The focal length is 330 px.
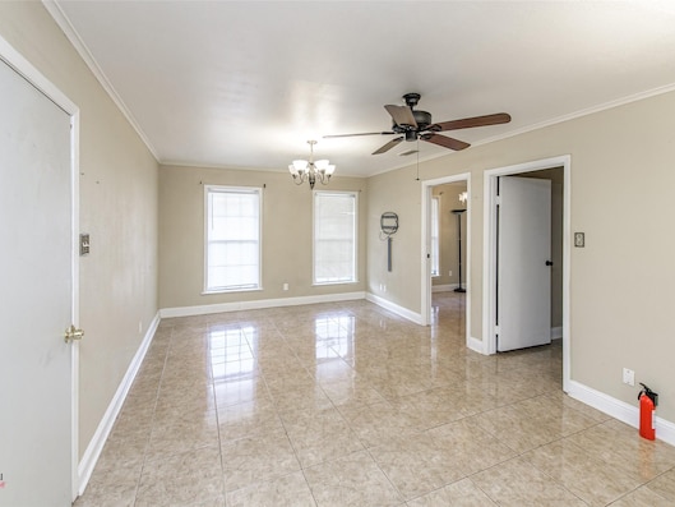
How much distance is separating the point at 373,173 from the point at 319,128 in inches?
119

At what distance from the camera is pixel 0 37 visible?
120cm

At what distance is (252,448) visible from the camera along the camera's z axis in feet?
7.47

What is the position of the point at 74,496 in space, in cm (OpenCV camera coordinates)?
(-143, 131, 181)

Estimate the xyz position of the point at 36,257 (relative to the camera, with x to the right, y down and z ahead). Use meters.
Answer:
(-1.30, 0.02, 1.44)

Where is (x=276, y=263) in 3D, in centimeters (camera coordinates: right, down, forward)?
(-114, 19, 619)

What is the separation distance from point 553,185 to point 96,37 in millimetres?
5131

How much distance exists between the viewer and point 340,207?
668cm

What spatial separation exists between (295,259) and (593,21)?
17.3 ft

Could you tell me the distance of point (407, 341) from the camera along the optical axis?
14.6ft

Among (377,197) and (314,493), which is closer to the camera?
(314,493)

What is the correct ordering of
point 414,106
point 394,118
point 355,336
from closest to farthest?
point 394,118, point 414,106, point 355,336

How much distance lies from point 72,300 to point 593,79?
11.8 feet

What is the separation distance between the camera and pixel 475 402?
2.89 metres

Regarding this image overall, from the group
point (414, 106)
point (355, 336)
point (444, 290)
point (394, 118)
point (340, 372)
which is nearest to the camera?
point (394, 118)

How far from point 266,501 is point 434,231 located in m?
6.90

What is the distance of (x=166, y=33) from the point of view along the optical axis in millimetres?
1825

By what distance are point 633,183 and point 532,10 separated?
1.80 metres

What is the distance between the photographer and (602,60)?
6.77ft

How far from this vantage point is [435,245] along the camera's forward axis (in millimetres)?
7935

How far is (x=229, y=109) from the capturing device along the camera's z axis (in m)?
2.95

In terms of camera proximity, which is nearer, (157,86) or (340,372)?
(157,86)

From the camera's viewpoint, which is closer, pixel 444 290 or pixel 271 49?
pixel 271 49
